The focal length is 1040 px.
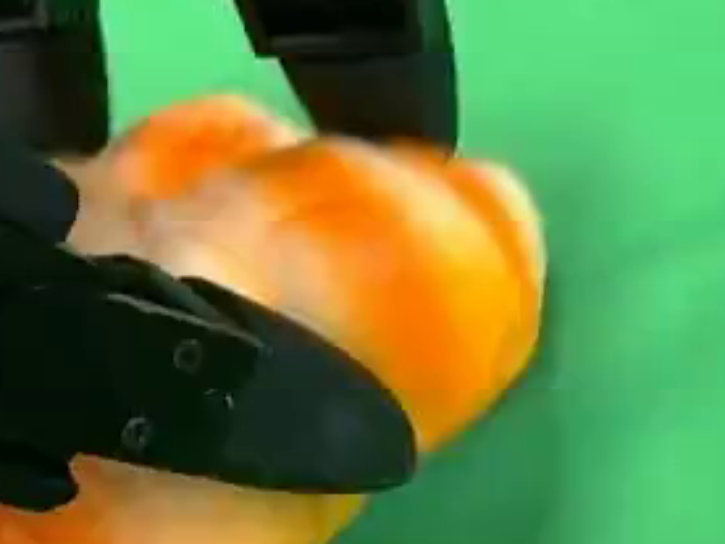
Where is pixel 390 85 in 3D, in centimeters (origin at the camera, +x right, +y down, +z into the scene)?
(0.4, -2.7, 14.9)

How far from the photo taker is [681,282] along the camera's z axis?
167 mm

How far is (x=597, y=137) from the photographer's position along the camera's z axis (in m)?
0.189

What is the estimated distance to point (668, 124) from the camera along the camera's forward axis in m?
0.188

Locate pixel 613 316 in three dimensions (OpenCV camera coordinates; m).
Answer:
(0.038, 0.007, 0.166)

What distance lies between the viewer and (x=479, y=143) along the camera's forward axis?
0.645 ft

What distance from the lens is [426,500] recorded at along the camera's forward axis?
0.155 meters

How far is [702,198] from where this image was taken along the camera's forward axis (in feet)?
0.578

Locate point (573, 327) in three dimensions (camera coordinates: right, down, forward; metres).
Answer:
(0.032, 0.008, 0.167)

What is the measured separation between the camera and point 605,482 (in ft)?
0.493

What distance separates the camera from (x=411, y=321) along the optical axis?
0.133 m

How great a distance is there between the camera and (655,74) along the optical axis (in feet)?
0.644
